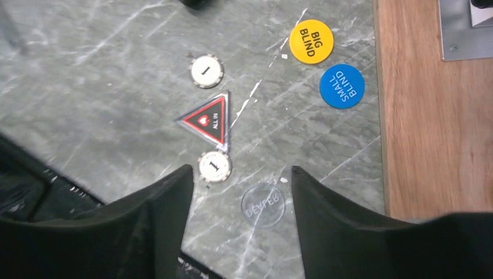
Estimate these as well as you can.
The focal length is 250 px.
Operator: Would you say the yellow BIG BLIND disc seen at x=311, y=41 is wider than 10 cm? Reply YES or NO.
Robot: NO.
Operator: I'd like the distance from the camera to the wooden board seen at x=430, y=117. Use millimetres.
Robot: 274 mm.
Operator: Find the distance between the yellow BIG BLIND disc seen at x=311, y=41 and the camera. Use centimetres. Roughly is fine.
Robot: 29 cm.
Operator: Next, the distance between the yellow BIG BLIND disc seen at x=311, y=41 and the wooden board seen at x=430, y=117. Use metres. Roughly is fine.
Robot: 0.15 m.
